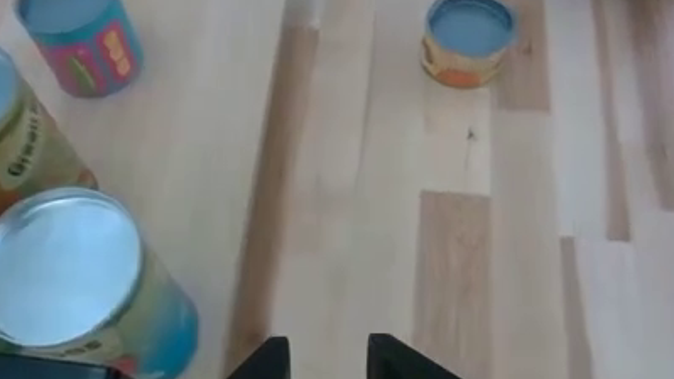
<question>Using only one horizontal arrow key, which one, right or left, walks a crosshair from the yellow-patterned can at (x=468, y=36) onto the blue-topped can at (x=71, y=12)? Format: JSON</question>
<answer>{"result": "left"}</answer>
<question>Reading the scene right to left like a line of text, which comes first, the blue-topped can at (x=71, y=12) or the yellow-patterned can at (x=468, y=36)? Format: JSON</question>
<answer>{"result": "the yellow-patterned can"}</answer>
